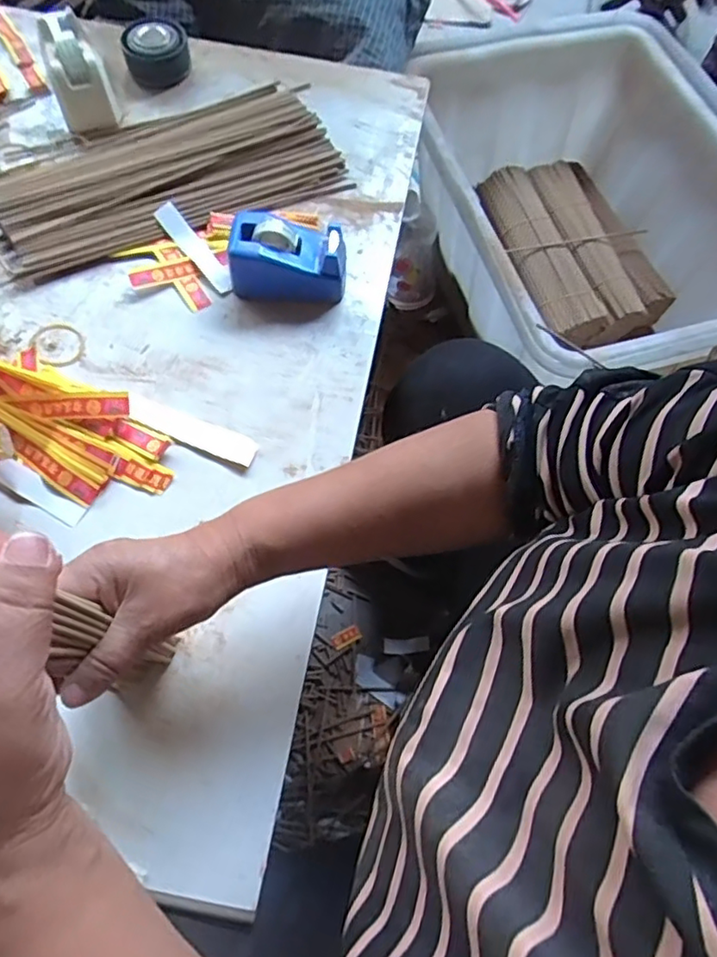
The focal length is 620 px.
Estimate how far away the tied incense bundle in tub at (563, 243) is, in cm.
99.3
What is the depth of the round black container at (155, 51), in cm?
66.0
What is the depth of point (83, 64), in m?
0.595
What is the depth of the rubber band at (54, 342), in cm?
52.8
